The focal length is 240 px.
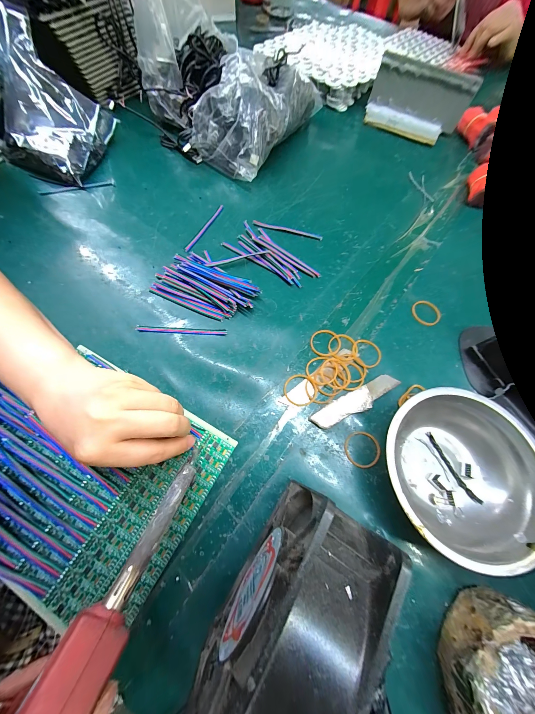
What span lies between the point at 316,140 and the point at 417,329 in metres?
0.418

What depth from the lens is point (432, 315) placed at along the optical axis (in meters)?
0.286

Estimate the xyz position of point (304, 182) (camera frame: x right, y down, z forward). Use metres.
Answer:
(0.058, -0.277, 0.378)

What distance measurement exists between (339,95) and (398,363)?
1.769 feet

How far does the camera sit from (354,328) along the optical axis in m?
0.276

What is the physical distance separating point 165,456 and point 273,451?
0.304 feet

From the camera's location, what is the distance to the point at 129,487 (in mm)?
203

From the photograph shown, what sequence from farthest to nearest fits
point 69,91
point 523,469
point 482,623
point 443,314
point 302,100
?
1. point 302,100
2. point 69,91
3. point 443,314
4. point 523,469
5. point 482,623

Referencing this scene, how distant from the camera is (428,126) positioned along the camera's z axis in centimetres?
43.8

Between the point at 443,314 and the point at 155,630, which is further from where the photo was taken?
the point at 443,314

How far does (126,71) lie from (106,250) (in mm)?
376

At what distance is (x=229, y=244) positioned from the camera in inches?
12.54

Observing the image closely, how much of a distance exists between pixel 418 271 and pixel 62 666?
436 mm

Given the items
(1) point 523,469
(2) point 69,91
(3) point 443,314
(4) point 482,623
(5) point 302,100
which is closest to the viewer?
(4) point 482,623

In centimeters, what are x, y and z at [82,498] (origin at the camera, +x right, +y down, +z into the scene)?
(-15.4, 11.7, 19.8)

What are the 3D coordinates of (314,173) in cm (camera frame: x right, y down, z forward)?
(7.7, -30.0, 38.9)

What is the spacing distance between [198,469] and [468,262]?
41.9 cm

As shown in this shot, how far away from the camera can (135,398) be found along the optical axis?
0.170 metres

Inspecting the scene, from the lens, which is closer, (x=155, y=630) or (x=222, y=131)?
(x=155, y=630)

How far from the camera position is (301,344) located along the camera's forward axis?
26.4cm

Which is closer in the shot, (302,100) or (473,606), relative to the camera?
(473,606)

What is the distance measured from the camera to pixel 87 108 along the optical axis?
13.95 inches

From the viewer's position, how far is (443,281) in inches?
12.11
